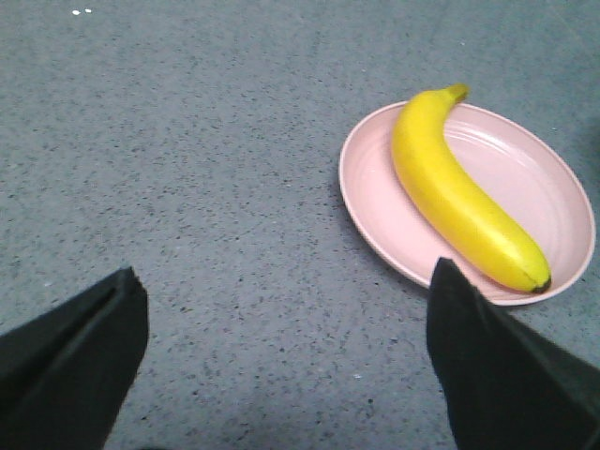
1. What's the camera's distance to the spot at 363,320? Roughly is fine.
The camera is 12 in from the spot at 363,320.
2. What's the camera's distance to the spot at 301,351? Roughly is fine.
The camera is 11 in from the spot at 301,351.
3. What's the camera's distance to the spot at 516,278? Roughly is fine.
The camera is 12 in from the spot at 516,278.
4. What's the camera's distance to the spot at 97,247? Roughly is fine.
The camera is 12 in from the spot at 97,247.
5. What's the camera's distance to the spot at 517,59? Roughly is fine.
The camera is 21 in from the spot at 517,59.
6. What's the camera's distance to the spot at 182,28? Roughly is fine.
The camera is 19 in from the spot at 182,28.
